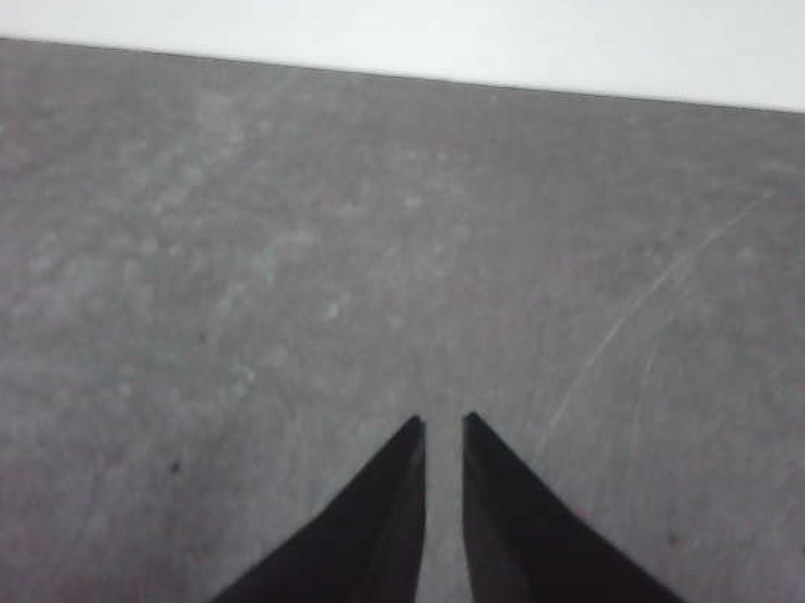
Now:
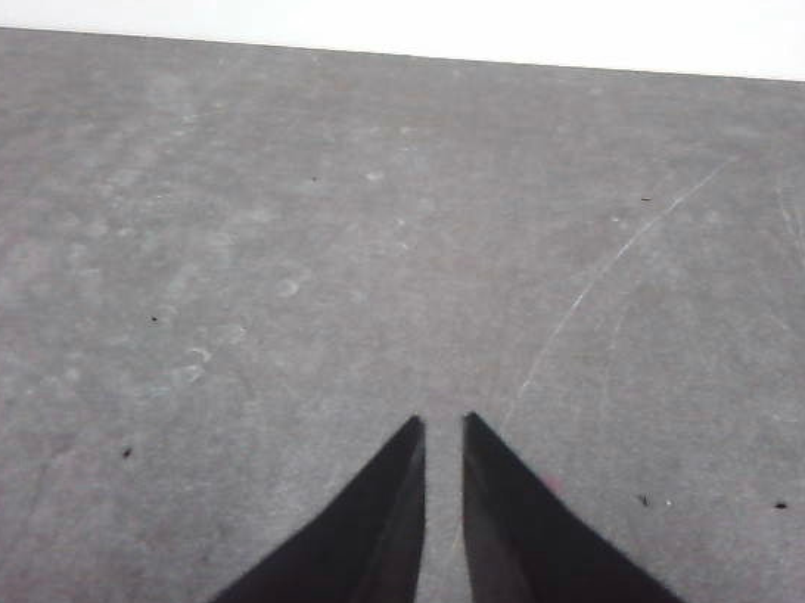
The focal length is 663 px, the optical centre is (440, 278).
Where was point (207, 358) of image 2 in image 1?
[251, 379]
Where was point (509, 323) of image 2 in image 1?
[542, 354]
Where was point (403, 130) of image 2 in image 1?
[441, 156]
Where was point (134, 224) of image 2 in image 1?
[183, 244]
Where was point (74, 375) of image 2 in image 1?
[126, 390]
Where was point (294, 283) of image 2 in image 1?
[334, 307]
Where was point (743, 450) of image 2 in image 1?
[772, 493]
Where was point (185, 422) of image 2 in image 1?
[230, 440]
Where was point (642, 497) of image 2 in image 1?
[670, 536]
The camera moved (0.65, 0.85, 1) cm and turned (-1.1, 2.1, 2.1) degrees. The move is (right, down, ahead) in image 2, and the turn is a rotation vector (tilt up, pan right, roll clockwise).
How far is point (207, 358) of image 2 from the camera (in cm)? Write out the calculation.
Same point in image 1: (251, 379)
Lens distortion: small
Corrected for the turn = (251, 379) rotated by (1.1, -2.1, -2.1) degrees = (229, 374)
Shift in x = 229 - 207 = 22 px
Pixels from centre = 229 - 440 = -211 px
Depth = (focal length · move right - pixels from centre · move ahead) / shift = (663 · 0.65 - (-211) · 1) / 22 = (430.95 - (-211)) / 22 = 641.95 / 22 = 29.2 cm
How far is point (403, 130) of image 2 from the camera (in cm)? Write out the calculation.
Same point in image 1: (441, 156)
Lens distortion: small
Corrected for the turn = (441, 156) rotated by (1.1, -2.1, -2.1) degrees = (412, 143)
Shift in y = 143 - 130 = 13 px
Pixels from centre = 143 - 278 = -135 px
Depth = (focal length · move down - pixels from centre · move ahead) / shift = (663 · 0.85 - (-135) · 1) / 13 = (563.55 - (-135)) / 13 = 698.55 / 13 = 53.7 cm
